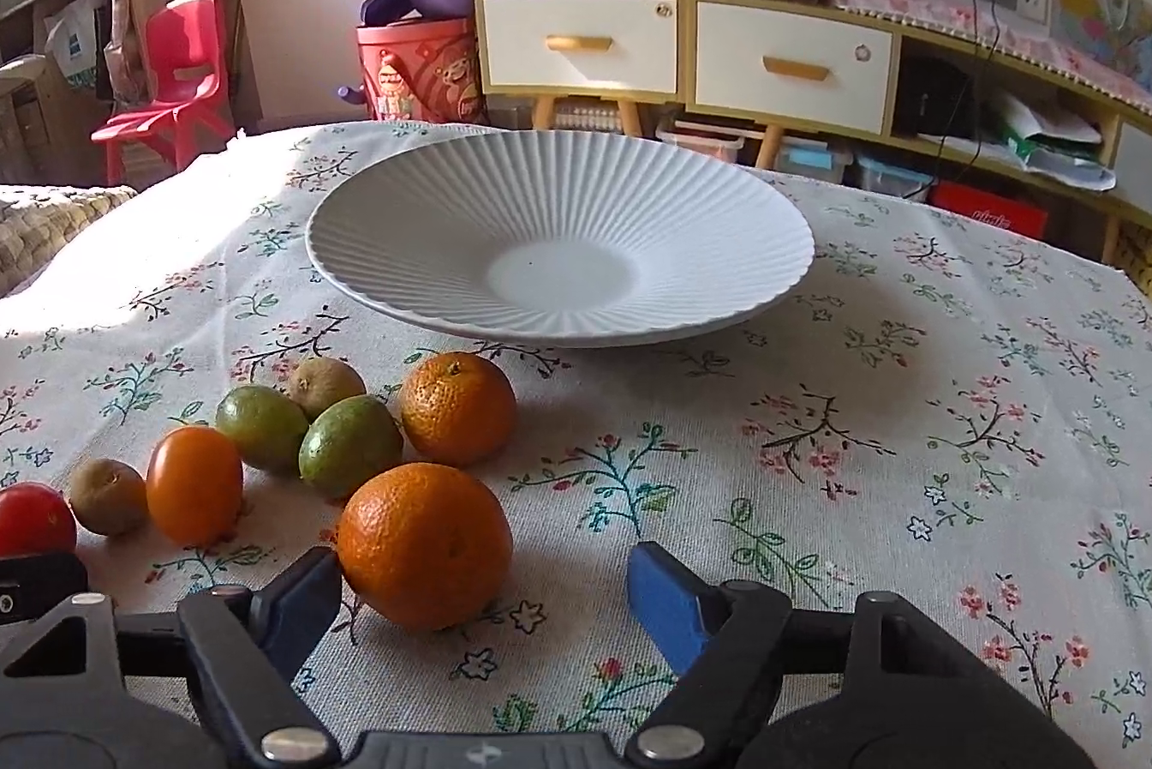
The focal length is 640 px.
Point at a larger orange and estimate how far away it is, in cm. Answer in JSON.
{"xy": [426, 544], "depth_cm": 14.0}
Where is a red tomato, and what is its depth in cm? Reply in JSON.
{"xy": [26, 517], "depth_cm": 15.5}
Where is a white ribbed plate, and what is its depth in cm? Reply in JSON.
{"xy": [546, 238], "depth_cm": 30.4}
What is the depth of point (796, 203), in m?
0.356
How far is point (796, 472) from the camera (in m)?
0.186
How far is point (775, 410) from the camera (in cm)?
20.7
